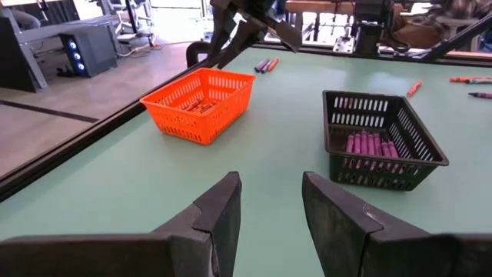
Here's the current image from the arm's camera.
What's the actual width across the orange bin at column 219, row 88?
17.9 cm, roughly.
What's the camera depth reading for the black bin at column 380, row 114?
That's 37.6 cm.
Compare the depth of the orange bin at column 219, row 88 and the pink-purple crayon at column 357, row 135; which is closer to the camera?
The pink-purple crayon is in front.
